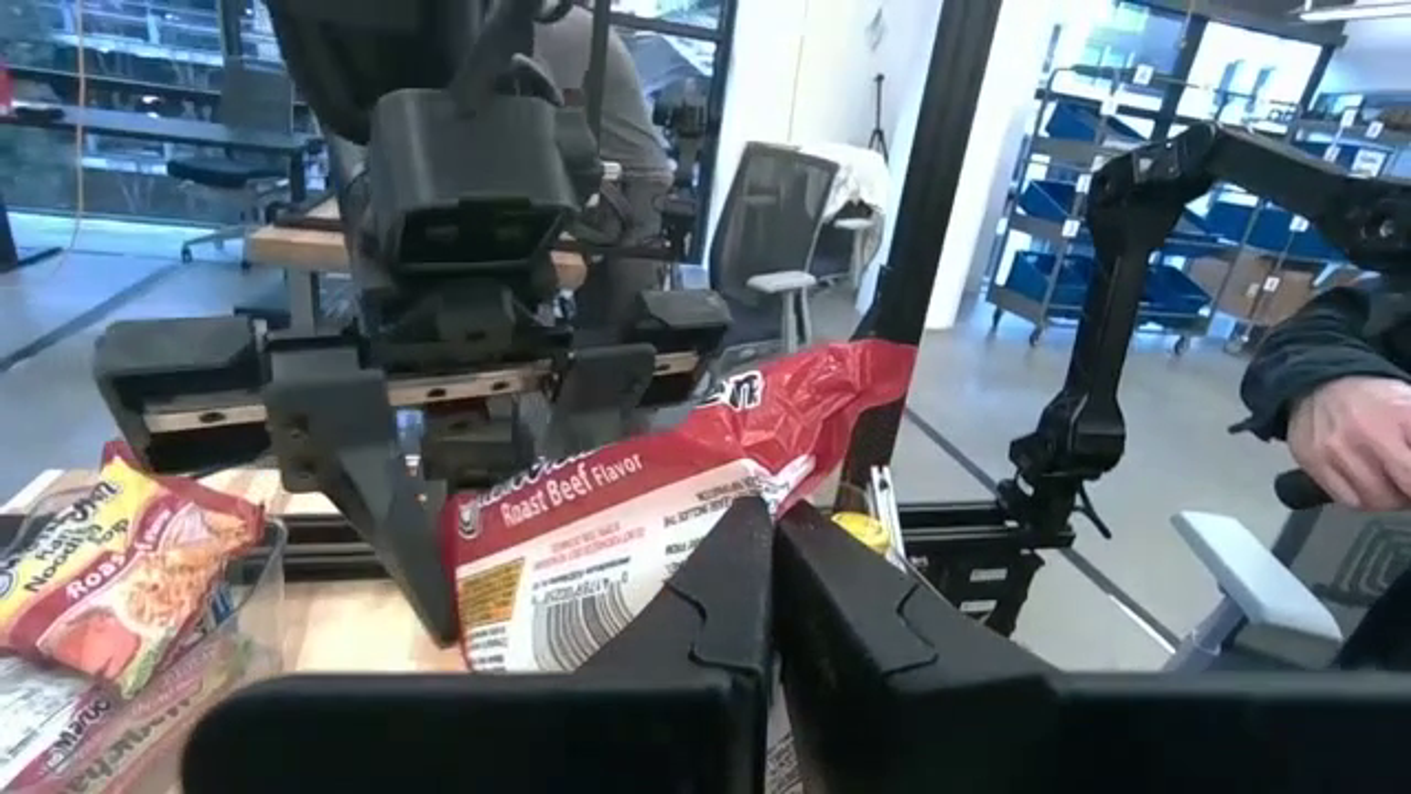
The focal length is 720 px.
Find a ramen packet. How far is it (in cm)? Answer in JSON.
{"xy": [111, 576], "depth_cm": 39.0}
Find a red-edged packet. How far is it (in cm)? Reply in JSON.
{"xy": [569, 541], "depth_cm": 12.4}
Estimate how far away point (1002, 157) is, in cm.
427.6
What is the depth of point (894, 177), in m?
3.650
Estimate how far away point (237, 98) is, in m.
3.871
